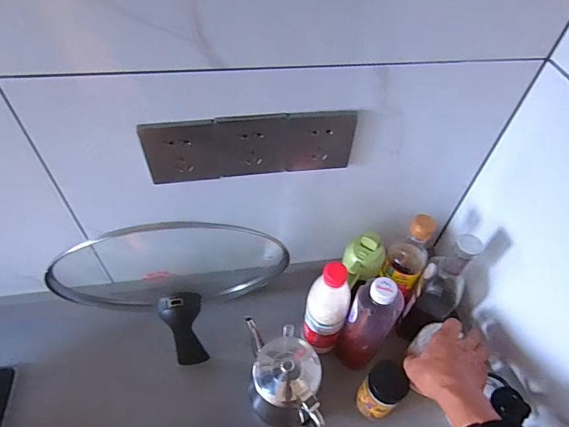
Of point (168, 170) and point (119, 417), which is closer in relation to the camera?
point (168, 170)

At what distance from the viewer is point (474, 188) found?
0.617 metres

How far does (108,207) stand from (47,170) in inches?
4.30

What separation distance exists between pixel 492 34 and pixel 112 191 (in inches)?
22.16

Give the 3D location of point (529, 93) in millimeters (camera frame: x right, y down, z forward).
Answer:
(313, -153, 490)

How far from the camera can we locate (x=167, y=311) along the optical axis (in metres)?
0.532

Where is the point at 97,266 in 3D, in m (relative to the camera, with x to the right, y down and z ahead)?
(-0.300, 0.086, 0.628)

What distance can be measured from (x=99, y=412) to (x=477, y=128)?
0.881 meters

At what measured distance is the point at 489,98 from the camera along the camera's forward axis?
649mm

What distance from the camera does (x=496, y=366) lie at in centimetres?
59.9

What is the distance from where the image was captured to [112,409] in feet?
2.543

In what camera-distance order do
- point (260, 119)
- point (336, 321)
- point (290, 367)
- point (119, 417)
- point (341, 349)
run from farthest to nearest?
point (119, 417) → point (341, 349) → point (336, 321) → point (290, 367) → point (260, 119)

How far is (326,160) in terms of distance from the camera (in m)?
0.516

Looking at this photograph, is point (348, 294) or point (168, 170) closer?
point (168, 170)

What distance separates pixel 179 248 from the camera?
623mm

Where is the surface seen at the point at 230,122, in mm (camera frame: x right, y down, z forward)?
(-62, -106, 451)

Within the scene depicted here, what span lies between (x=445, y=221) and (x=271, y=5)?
469mm

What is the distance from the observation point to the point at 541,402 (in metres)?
0.526

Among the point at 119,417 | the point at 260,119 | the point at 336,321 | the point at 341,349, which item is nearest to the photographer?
the point at 260,119

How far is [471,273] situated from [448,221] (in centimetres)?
10.6

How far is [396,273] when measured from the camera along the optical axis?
62.6 centimetres

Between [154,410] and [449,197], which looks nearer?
[449,197]

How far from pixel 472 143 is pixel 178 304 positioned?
21.83 inches
